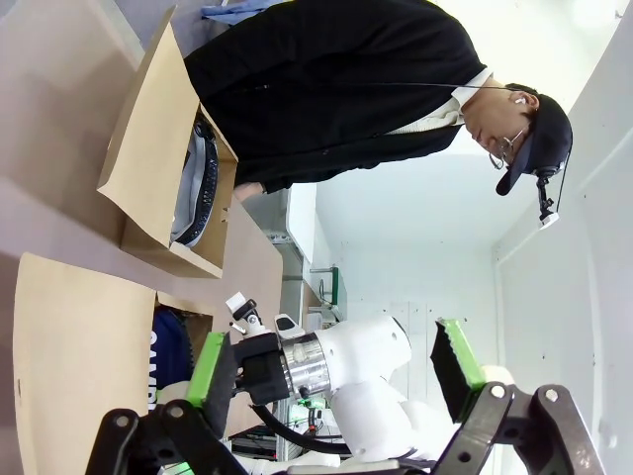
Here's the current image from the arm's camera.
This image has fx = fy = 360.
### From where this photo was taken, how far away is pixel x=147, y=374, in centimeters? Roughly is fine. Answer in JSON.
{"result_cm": 38}

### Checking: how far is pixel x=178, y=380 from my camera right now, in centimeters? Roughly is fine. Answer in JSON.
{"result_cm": 44}

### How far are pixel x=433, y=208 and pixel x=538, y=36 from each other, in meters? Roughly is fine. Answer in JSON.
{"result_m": 1.92}

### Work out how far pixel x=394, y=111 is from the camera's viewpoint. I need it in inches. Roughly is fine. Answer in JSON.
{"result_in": 26}

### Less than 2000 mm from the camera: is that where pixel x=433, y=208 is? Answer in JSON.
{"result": false}

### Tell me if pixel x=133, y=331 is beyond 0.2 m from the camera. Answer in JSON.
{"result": true}

